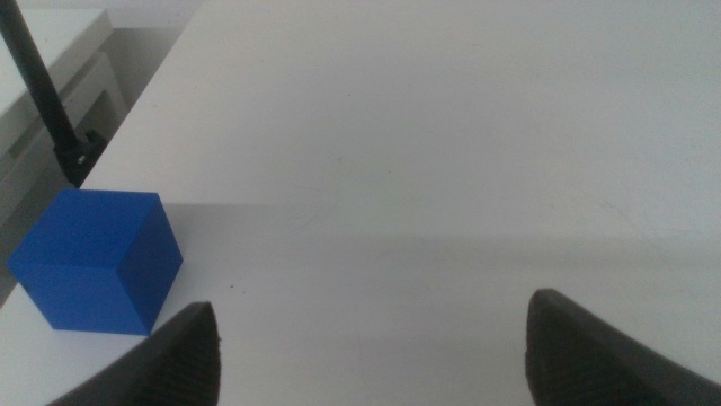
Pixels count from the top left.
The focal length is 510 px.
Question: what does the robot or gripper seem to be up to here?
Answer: it looks like it's getting ready to pick up or move something on the table, though it isn't holding anything yet.

Question: Which way is the thin black rod seen at 42,91 from the hand, and how far along each of the hand's axes, in centimetres? No need to be exact.
Answer: left 25, then up 0, then forward 30

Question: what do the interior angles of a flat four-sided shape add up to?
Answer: they add up to 360 degrees.

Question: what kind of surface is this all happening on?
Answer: it's a smooth, pale whitish tabletop with a few small specks and marks.

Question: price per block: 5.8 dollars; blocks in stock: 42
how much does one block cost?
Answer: 5.8 dollars

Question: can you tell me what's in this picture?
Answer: a blue block sits near the left edge of a mostly empty pale surface, with a dark rod at the upper left and two dark gripper fingers poking in at the bottom.

